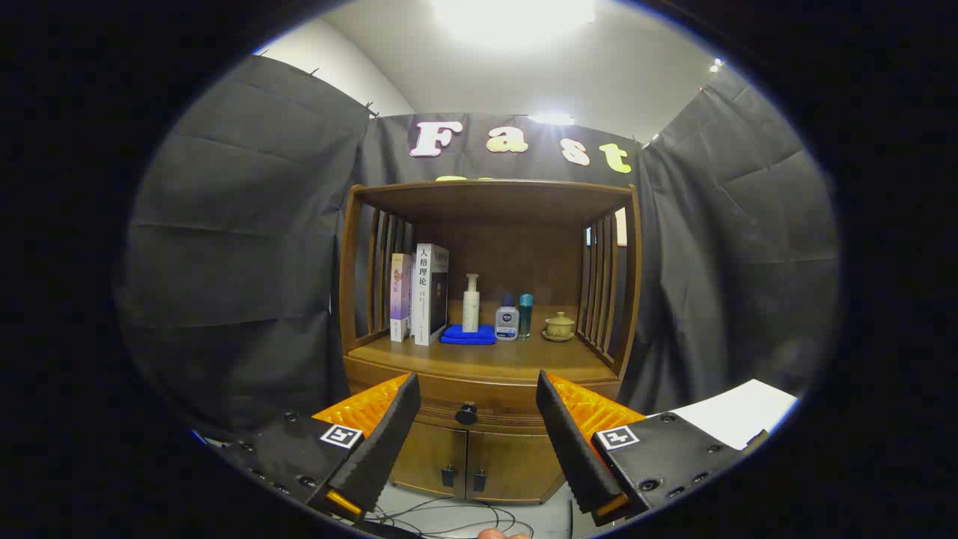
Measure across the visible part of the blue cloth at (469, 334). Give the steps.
Real size ≈ 12.5 cm
Endpoints: (443, 334), (494, 335)
Size in pixels = √((494 - 443)² + (335 - 334)²) = 51 px
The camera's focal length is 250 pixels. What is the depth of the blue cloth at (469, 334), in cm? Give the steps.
Depth = focal length · real size / size in pixels = 250 · 12.5 / 51 = 61.3 cm
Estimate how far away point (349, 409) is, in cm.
8.5
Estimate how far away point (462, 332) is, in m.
0.60
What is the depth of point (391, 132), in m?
1.18
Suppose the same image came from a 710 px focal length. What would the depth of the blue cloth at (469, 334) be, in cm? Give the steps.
Depth = focal length · real size / size in pixels = 710 · 12.5 / 51 = 174.0 cm
